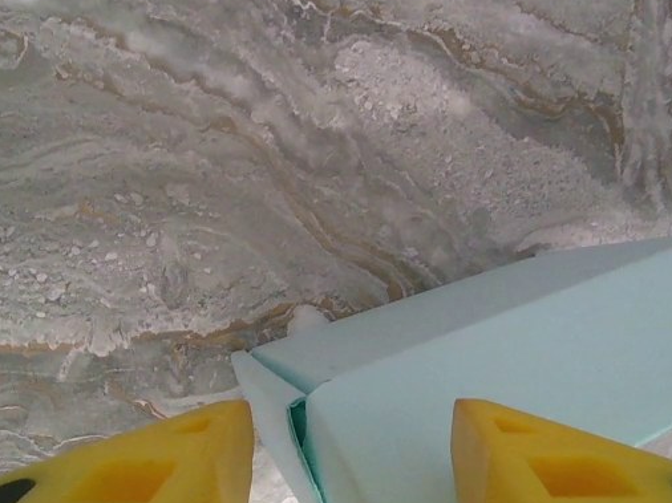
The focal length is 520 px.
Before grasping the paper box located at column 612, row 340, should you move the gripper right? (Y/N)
Y
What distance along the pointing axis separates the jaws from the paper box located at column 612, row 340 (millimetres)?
41 millimetres.
